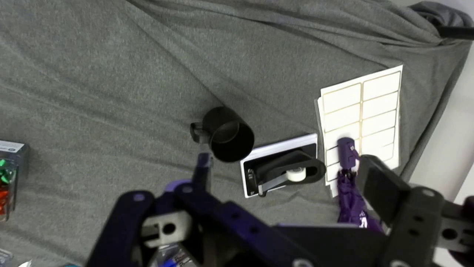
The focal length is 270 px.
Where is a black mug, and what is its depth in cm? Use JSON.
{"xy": [229, 137], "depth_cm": 53.8}
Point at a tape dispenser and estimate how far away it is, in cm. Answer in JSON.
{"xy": [292, 170], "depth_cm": 57.3}
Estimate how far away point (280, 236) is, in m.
0.079
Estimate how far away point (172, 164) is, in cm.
57.2
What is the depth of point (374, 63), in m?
0.593
